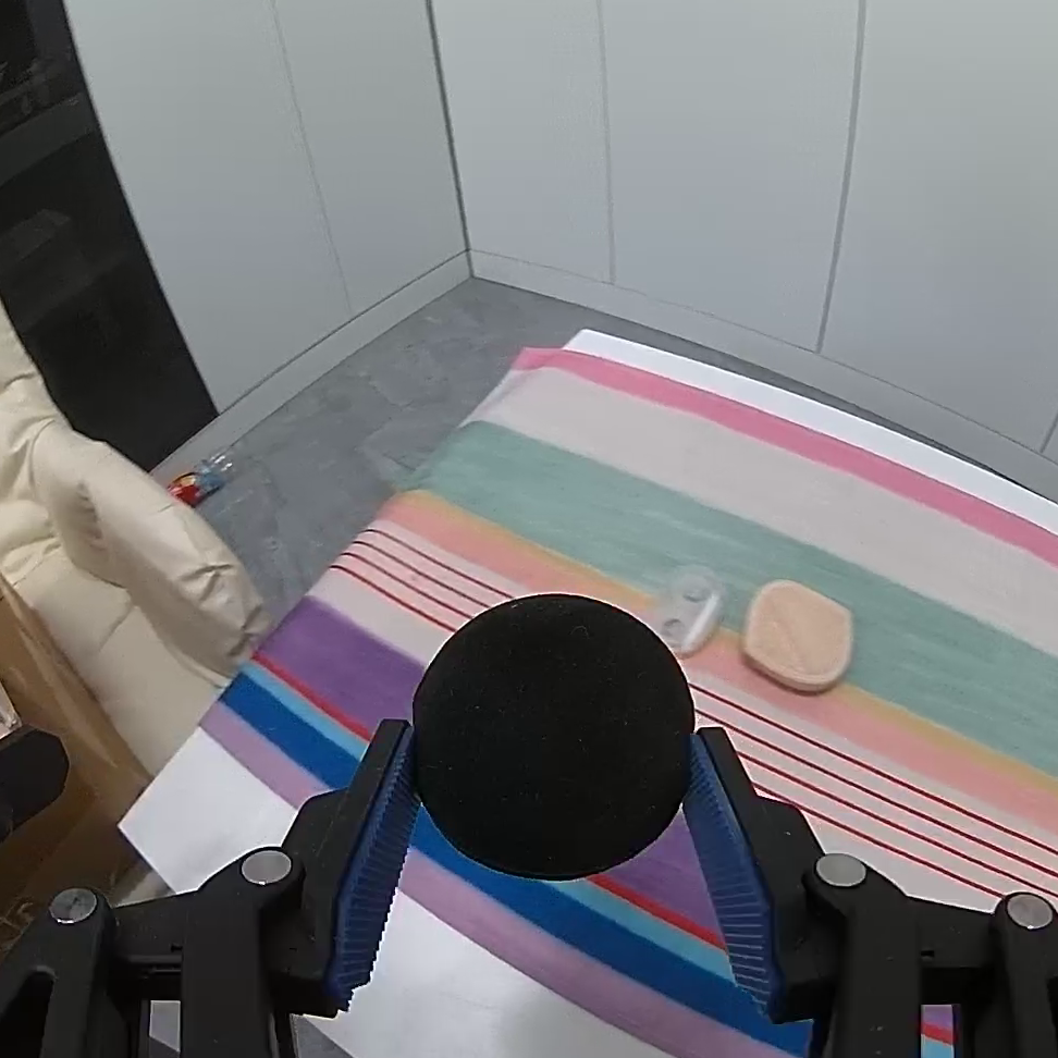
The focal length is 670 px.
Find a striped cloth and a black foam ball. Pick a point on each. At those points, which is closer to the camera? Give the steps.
Striped cloth: at (986, 753), depth ≈ 30.8 cm
Black foam ball: at (551, 714), depth ≈ 11.3 cm
Depths: 11.3 < 30.8
Answer: black foam ball
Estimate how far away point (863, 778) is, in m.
0.312
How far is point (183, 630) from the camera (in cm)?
41.0
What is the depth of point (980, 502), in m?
0.419
